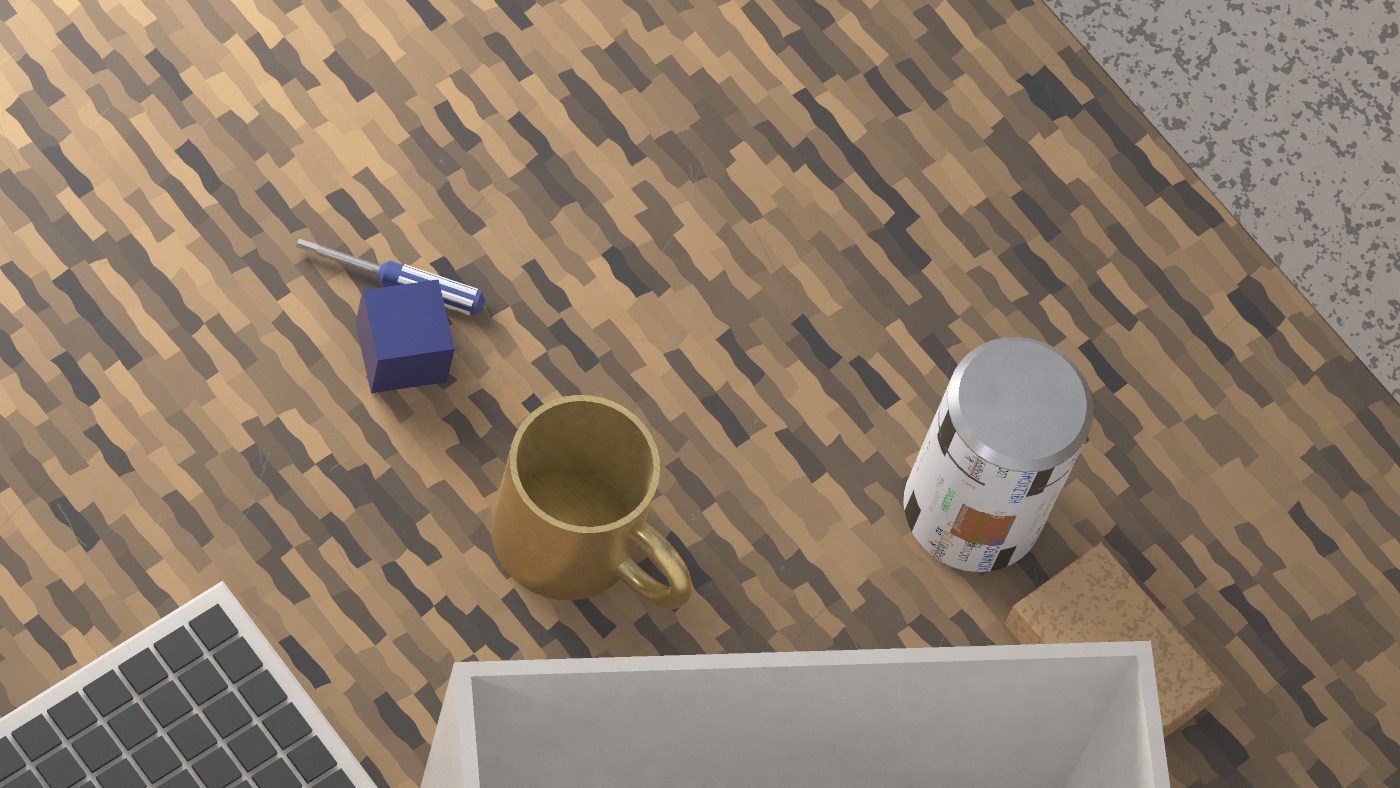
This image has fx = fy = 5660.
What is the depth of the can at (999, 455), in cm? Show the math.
Physical size ≈ 6.5 cm
Edge pixels: (930, 426), (1064, 483)
Size in the image = sqrt((1064 - 930)^2 + (483 - 426)^2) = 146 px
Distance from the camera = focal length * physical size / size in the image = 5660 * 6.5 / 146 = 252.0 cm
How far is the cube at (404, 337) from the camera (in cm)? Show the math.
Physical size ≈ 4.8 cm
Edge pixels: (397, 285), (412, 386)
Size in the image = sqrt((412 - 397)^2 + (386 - 285)^2) = 102 px
Distance from the camera = focal length * physical size / size in the image = 5660 * 4.8 / 102 = 266.4 cm
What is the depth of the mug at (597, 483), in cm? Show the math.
Physical size ≈ 9.5 cm
Edge pixels: (588, 597), (604, 398)
Size in the image = sqrt((604 - 588)^2 + (597 - 398)^2) = 200 px
Distance from the camera = focal length * physical size / size in the image = 5660 * 9.5 / 200 = 268.9 cm
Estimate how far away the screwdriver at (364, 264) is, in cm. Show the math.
Physical size ≈ 9.2 cm
Edge pixels: (297, 242), (483, 305)
Size in the image = sqrt((483 - 297)^2 + (305 - 242)^2) = 196 px
Distance from the camera = focal length * physical size / size in the image = 5660 * 9.2 / 196 = 265.7 cm
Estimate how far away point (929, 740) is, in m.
2.49
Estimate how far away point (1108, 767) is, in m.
2.47
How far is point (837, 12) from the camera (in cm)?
272.4
